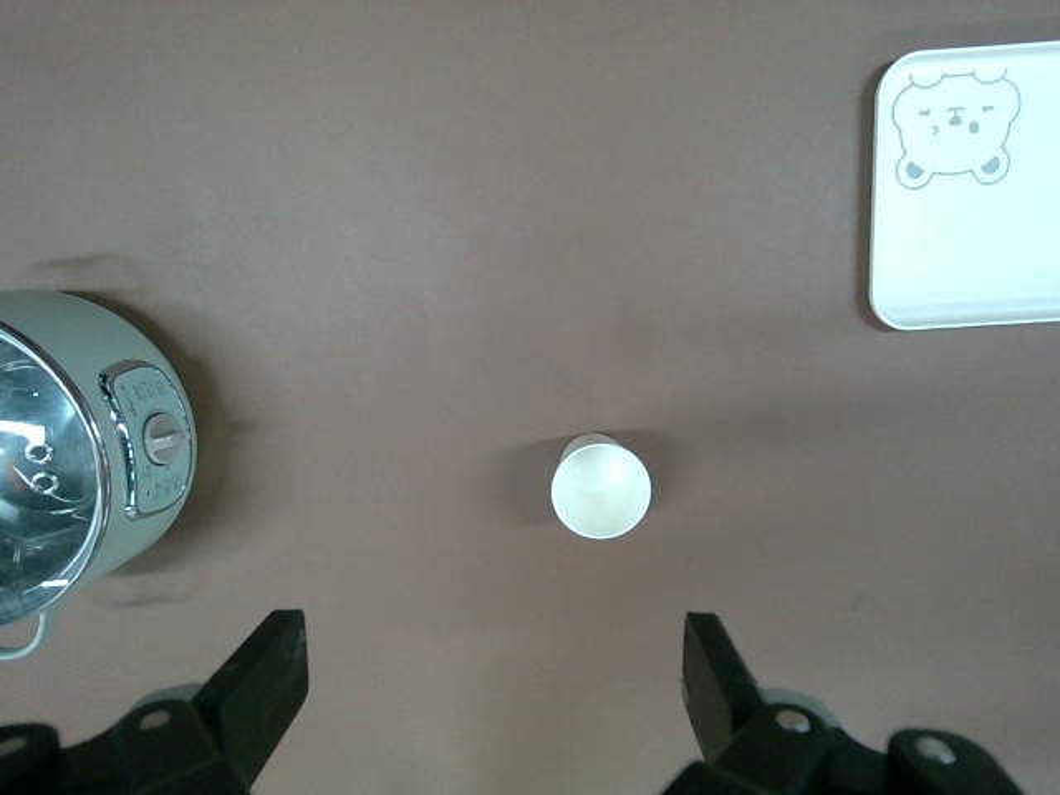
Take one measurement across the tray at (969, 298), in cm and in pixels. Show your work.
Physical size: about 22.3 cm
Edges: (963, 48), (963, 327)
Apparent size = 327 - 48 = 279 px
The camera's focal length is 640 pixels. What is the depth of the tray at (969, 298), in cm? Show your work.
Depth = focal length * physical size / apparent size = 640 * 22.3 / 279 = 51.2 cm
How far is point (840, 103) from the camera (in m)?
0.523
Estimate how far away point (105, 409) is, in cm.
45.6
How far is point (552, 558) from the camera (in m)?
0.598
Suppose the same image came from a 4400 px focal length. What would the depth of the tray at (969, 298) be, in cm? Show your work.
Depth = focal length * physical size / apparent size = 4400 * 22.3 / 279 = 351.7 cm
